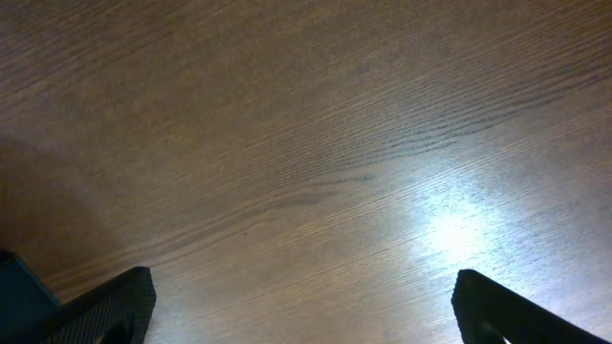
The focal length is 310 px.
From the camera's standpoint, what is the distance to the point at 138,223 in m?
0.278

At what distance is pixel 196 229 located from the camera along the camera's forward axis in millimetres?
282

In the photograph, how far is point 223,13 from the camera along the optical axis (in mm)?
227

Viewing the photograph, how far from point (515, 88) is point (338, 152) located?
15.3cm

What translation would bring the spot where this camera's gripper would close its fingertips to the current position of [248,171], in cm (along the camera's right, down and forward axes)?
(-4.7, -3.4, 17.1)

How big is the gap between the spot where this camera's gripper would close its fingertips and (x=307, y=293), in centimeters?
23.3

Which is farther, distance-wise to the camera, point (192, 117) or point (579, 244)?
point (579, 244)

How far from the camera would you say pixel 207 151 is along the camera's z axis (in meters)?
0.259

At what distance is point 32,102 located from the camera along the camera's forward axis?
241 mm

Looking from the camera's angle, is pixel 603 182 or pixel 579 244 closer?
pixel 603 182

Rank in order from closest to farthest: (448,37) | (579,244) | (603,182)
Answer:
(448,37) → (603,182) → (579,244)

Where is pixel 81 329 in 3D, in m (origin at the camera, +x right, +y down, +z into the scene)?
(-0.047, 0.034, 0.065)

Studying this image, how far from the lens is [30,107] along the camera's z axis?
0.796 feet

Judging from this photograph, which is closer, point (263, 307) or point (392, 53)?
point (392, 53)

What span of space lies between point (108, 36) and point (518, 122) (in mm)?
335

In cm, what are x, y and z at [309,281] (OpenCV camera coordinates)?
(0.6, 10.9, 30.5)

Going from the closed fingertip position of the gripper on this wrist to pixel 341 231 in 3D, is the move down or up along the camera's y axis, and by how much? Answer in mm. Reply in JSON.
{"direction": "down", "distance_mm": 22}

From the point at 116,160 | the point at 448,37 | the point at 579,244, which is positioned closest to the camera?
the point at 448,37

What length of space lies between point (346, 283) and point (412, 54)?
0.217m

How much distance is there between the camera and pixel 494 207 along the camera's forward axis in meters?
0.286

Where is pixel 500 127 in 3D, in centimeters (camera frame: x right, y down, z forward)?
(16.8, -3.7, 26.2)

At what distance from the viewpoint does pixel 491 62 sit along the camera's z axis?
0.245 m

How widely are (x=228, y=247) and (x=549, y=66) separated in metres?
0.313

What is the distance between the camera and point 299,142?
260 millimetres

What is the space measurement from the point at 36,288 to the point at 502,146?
1.458 ft

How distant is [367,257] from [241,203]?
0.431 feet

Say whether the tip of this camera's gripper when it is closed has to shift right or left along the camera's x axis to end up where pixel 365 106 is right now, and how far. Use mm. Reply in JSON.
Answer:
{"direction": "right", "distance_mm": 51}
